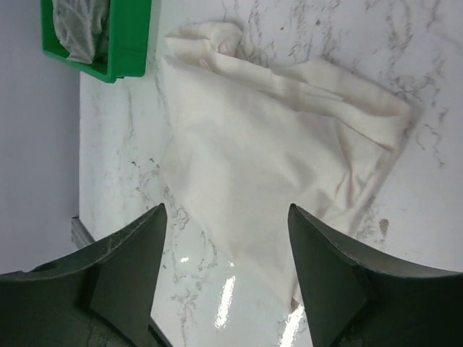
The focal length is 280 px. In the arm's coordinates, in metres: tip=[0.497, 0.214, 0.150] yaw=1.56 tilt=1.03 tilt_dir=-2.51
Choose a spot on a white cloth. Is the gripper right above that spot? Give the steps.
White cloth: pixel (306, 134)
Going straight down, the gripper lands at: (332, 186)
Error right in the picture ≈ -0.017 m
Error up in the picture ≈ 0.044 m
Picture right, in the arm's axes = (cos(yaw), sin(yaw)) = (cos(1.56), sin(1.56)) = (0.011, 1.000)
Picture up, in the arm's axes = (-sin(yaw), cos(yaw)) = (-1.000, 0.011)
Move = error right · picture right + error up · picture up = -0.017 · (0.011, 1.000) + 0.044 · (-1.000, 0.011) = (-0.044, -0.017) m
Target = tip + move = (0.497, 0.214) + (-0.044, -0.017) = (0.453, 0.197) m
Length of the move = √((-0.044)² + (-0.017)²) = 0.047 m
Lined up (within 0.02 m)? 0.047 ≥ 0.02, so no
